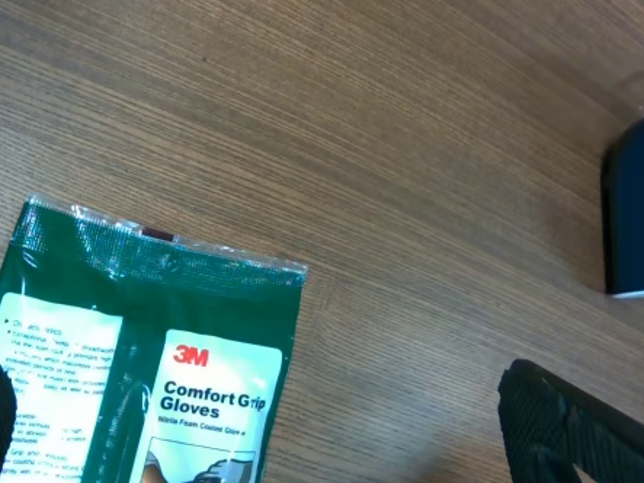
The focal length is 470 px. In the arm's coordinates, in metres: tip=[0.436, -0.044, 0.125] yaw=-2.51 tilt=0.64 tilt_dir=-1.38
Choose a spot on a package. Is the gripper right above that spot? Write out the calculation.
Package: pixel (137, 332)
Spot straight below the gripper: (173, 326)
Gap right in the image ≈ -0.015 m
Gap up in the image ≈ -0.002 m
Image right, in the arm's axes = (cos(yaw), sin(yaw)) = (cos(-2.51), sin(-2.51)) = (-0.807, -0.590)
Image up, in the arm's axes = (-sin(yaw), cos(yaw)) = (0.590, -0.807)
Move = gap right × image right + gap up × image up = -0.015 × (-0.807, -0.590) + (-0.002) × (0.590, -0.807) = (0.011, 0.010) m
Target = tip + move = (0.436, -0.044) + (0.011, 0.010) = (0.447, -0.034) m
Length of the move = √(0.011² + 0.010²) = 0.015 m
Lined up (within 0.02 m)? 0.015 < 0.02, so yes
